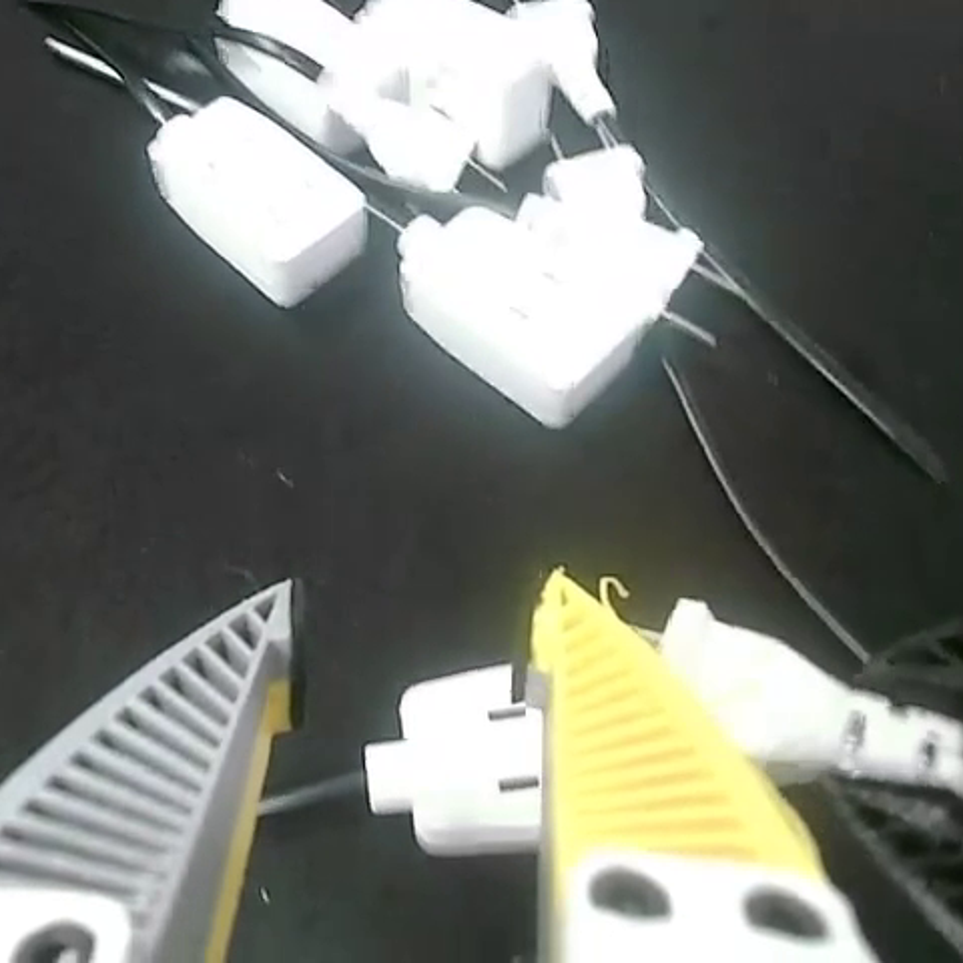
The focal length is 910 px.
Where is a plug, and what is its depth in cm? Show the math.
Position in the image: (259, 199)
Edge pixels: (170, 119), (341, 268)
Span in pixels = √((341 − 170)² + (268 − 119)²) = 227 px
Real span ≈ 5.6 cm
Distance = focal length × real span ÷ span in pixels = 910 × 5.6 ÷ 227 = 22.4 cm
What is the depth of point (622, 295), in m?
0.199
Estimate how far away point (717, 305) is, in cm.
22.3
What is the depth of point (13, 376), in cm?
20.6
